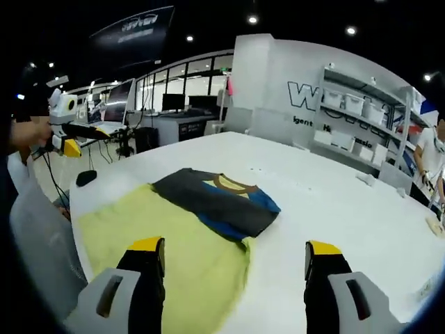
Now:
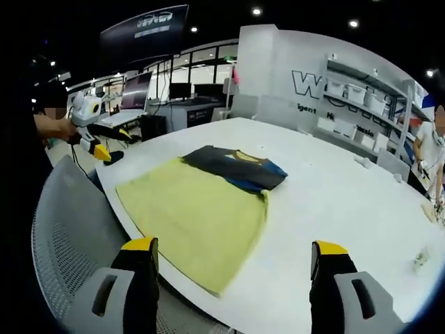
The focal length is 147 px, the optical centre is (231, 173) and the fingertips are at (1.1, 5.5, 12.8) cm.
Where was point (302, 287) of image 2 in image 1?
out of view
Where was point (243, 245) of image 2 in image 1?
[210, 318]
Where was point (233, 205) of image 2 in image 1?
[204, 259]
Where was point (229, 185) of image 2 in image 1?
[203, 227]
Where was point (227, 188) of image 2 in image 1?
[201, 231]
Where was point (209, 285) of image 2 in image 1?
out of view
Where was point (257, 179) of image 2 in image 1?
[239, 221]
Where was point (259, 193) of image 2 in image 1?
[239, 241]
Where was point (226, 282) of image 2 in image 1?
out of view
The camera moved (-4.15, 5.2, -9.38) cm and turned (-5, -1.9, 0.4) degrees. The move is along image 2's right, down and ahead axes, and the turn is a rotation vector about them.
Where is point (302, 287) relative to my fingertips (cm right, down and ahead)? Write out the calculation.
In image 1: out of view, so can't triangulate
Depth by eye ≈ 16.0 cm
Right of the camera ≈ 11.4 cm
Down from the camera ≈ 17.9 cm
Offset = (right, down, depth) - fingertips = (11.4, 17.9, 16.0) - (1.1, 5.5, 12.8) = (10.3, 12.4, 3.2) cm
Is that point where the fingertips would close? no
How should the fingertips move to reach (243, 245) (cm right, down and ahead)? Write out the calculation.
In image 1: (210, 318)
Lens distortion: too large to triangulate
Depth by eye ≈ 23.1 cm
Right of the camera ≈ 2.1 cm
Down from the camera ≈ 12.4 cm
Offset = (right, down, depth) - fingertips = (2.1, 12.4, 23.1) - (1.1, 5.5, 12.8) = (1.0, 6.9, 10.3) cm
Is that point where the fingertips would close? no
